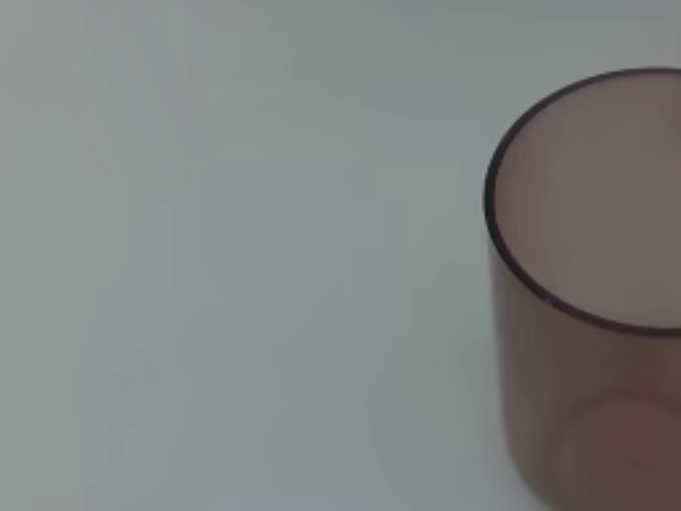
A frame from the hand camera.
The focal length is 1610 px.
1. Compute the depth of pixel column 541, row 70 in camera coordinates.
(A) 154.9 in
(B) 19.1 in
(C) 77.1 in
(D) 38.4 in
(B)
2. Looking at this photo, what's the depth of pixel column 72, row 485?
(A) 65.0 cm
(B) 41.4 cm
(B)
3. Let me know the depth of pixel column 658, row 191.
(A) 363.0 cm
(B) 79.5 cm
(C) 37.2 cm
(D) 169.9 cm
(C)
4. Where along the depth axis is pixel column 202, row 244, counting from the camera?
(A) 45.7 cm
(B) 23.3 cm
(A)
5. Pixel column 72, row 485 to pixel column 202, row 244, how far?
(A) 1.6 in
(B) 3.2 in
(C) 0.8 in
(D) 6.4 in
(B)
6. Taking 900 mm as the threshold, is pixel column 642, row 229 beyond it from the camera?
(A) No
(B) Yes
(A)
